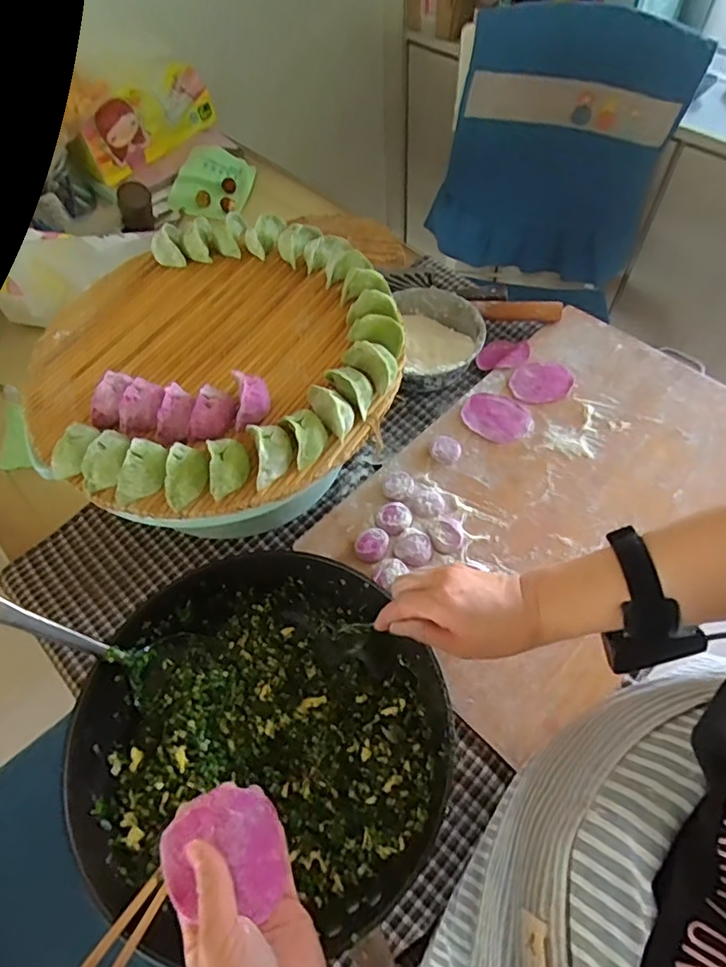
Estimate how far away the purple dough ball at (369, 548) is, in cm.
66.0
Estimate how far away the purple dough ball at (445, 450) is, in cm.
70.7
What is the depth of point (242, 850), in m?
0.370
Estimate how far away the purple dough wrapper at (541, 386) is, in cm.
78.4
